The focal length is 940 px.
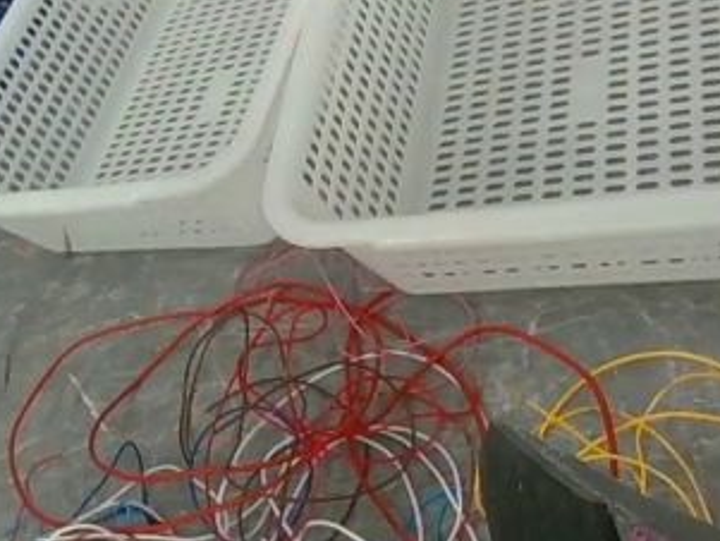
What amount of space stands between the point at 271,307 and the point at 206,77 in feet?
0.751

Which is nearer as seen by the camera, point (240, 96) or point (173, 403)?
point (173, 403)

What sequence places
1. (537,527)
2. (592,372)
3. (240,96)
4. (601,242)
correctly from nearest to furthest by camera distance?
(537,527) < (601,242) < (592,372) < (240,96)

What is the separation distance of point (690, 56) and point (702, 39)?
0.013 metres

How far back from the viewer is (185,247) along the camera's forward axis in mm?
599

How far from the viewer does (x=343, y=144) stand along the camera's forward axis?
1.668 feet

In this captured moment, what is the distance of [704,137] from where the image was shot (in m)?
0.512

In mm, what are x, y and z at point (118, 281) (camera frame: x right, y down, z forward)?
(-163, 7, 616)

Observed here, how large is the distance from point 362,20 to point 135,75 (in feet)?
0.828

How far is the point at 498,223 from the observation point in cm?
39.7

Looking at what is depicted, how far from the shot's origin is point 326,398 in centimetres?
50.5

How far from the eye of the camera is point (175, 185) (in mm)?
478

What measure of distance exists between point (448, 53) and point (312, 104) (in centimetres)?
15.9

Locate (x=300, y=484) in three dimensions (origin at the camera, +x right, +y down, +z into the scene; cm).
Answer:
(-3.1, 11.0, 47.4)

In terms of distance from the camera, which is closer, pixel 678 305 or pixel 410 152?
pixel 678 305

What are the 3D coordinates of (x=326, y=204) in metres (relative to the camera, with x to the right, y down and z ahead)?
(-0.018, -0.033, 0.479)

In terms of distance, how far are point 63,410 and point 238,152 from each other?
8.36 inches

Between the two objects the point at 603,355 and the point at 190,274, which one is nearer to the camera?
the point at 603,355

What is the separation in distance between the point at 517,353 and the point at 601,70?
0.184m

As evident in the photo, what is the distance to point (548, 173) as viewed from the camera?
1.746 ft

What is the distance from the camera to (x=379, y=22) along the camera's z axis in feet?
1.866

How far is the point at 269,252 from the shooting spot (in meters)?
0.582

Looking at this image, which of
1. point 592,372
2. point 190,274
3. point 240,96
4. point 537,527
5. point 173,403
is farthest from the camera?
point 240,96
